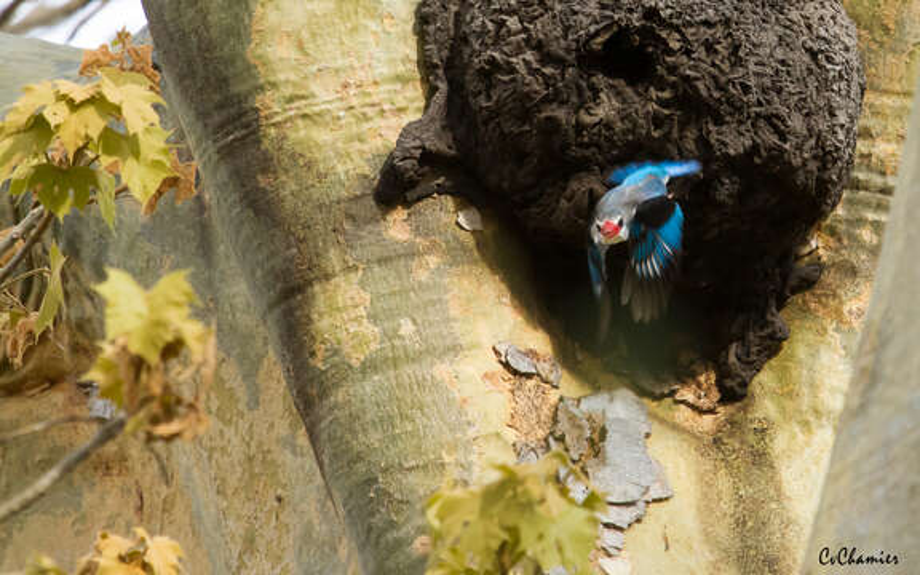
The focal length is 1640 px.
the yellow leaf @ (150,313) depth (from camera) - 1.08 m
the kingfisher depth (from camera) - 1.64 m
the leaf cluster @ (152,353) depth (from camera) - 1.08 m
